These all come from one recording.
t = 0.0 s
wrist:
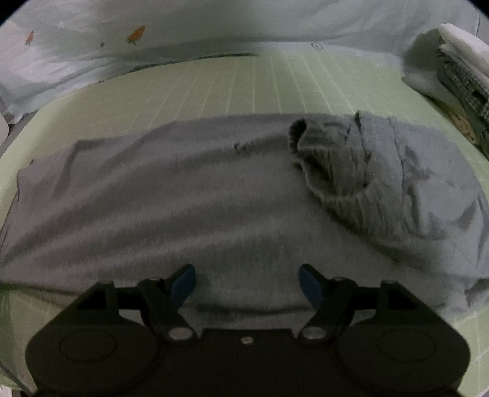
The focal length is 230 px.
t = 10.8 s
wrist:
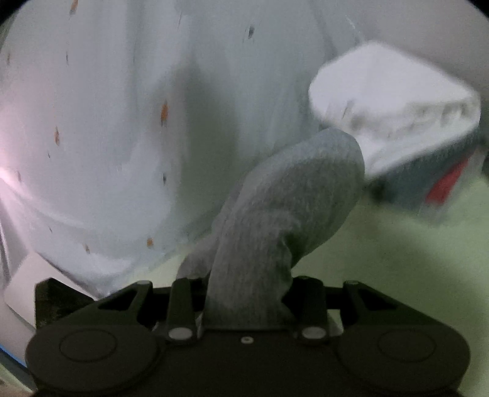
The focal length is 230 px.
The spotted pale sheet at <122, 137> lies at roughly 0.57 metres from the camera.
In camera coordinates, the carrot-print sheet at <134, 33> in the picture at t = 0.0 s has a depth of 0.37 metres.
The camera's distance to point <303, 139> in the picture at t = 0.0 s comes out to 0.19 metres.
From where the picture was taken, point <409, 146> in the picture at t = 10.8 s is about 0.23 metres away.
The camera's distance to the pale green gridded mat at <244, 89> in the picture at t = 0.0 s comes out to 0.34 metres.
